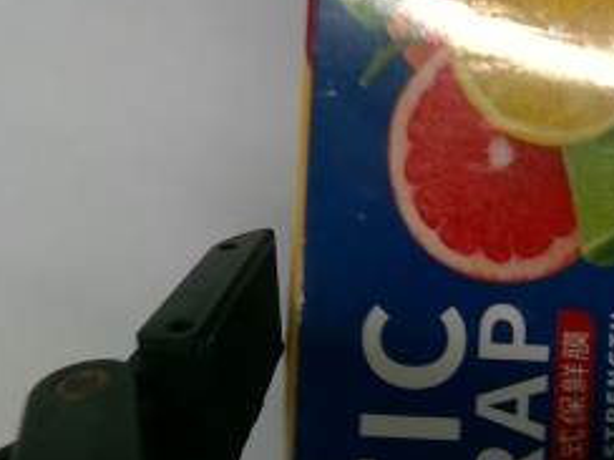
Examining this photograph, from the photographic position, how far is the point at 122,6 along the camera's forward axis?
14.2cm

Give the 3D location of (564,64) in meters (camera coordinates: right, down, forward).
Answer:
(0.030, -0.020, 0.060)

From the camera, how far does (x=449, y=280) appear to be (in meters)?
0.06

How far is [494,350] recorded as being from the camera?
0.06 metres

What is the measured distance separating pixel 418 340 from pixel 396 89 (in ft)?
0.10

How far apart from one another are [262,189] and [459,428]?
86 millimetres

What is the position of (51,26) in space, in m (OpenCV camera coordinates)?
(-0.061, -0.050, 0.144)

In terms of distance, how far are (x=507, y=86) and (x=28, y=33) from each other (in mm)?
127

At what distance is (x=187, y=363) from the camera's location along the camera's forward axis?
0.230ft

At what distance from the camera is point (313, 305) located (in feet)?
0.22

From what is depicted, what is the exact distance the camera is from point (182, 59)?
5.51 inches

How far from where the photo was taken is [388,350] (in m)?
0.07

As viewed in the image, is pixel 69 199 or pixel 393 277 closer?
pixel 393 277

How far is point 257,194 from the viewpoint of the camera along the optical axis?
137 millimetres

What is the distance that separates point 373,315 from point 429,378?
1.0cm

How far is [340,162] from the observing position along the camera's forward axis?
2.57 inches

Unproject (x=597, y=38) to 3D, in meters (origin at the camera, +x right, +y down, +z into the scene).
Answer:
(0.034, -0.023, 0.060)

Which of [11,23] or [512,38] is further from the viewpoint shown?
[11,23]

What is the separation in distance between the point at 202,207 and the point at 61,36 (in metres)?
0.05

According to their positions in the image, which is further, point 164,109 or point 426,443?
point 164,109

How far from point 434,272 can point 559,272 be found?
1.5cm
